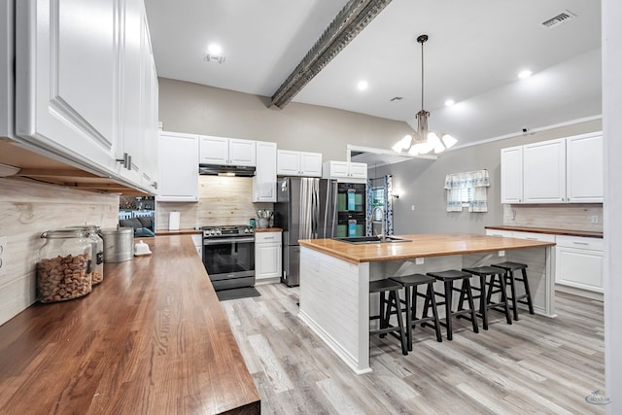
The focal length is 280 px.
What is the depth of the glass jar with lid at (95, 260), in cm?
141.2
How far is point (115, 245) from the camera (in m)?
1.95
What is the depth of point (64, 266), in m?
1.15
